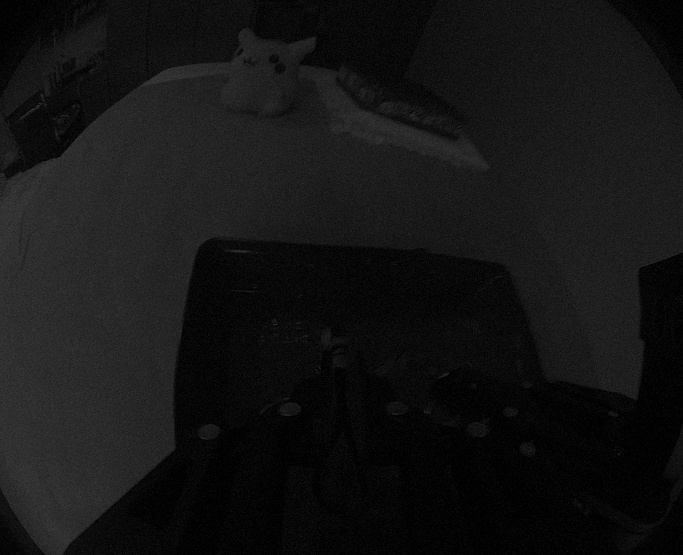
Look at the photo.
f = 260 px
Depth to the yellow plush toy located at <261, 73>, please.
268mm
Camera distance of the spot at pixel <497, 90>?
903mm
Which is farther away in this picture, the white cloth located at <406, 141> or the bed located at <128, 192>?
the white cloth
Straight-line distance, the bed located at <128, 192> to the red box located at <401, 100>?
453mm
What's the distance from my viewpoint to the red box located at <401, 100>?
374mm
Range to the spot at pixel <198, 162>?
262mm
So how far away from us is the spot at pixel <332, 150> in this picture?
340mm
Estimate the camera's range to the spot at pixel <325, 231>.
256mm
